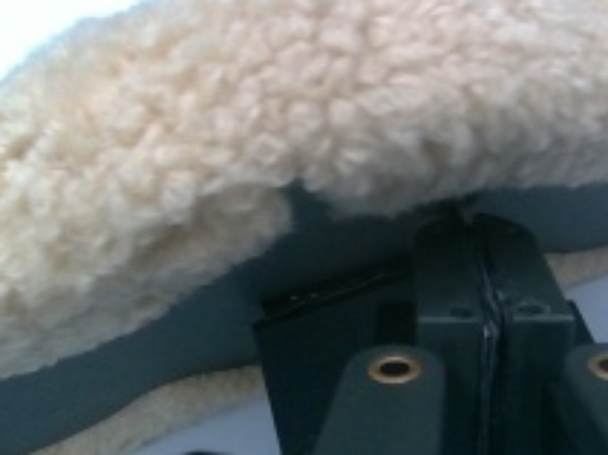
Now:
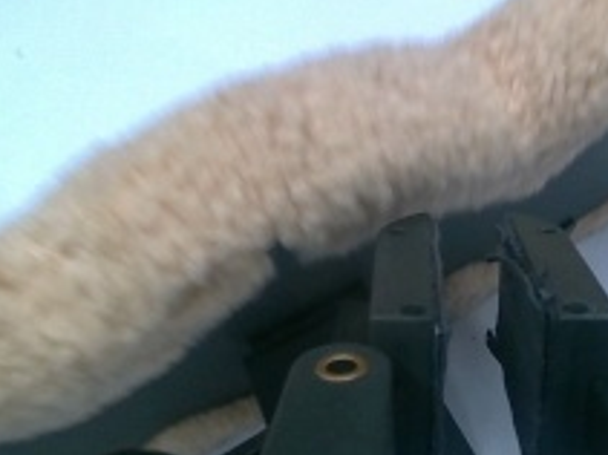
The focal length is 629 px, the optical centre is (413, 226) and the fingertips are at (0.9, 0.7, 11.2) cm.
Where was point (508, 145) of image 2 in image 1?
out of view
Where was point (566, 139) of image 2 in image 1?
out of view
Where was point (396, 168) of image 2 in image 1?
[484, 106]
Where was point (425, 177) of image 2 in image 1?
[521, 126]
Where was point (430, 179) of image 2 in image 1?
[528, 131]
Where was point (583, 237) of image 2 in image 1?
out of view
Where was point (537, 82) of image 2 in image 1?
out of view
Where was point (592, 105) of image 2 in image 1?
out of view
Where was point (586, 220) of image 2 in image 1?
out of view
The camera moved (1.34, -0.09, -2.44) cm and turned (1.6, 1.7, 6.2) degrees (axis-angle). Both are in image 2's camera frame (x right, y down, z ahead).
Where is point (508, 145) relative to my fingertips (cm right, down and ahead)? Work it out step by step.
Match in image 1: out of view, so can't triangulate
Depth by eye ≈ 11.6 cm
Right of the camera = (x - centre x) * depth / focal length = (508 - 413) * 11.6 / 629 = 1.8 cm
Down from the camera = (y - centre y) * depth / focal length = (145 - 226) * 11.6 / 629 = -1.5 cm
From the fingertips = (right, down, depth) - fingertips = (1.8, -1.5, 11.6) - (0.9, 0.7, 11.2) = (0.9, -2.2, 0.4) cm
If I closed now, would that point be between the fingertips? no
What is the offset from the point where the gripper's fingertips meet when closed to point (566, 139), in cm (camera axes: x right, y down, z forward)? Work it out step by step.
Match in image 1: out of view, so can't triangulate
Depth by eye ≈ 12.6 cm
Right of the camera = (x - centre x) * depth / focal length = (566 - 413) * 12.6 / 629 = 3.1 cm
Down from the camera = (y - centre y) * depth / focal length = (139 - 226) * 12.6 / 629 = -1.7 cm
From the fingertips = (right, down, depth) - fingertips = (3.1, -1.7, 12.6) - (0.9, 0.7, 11.2) = (2.2, -2.4, 1.4) cm
If I closed now, would that point be between the fingertips? no
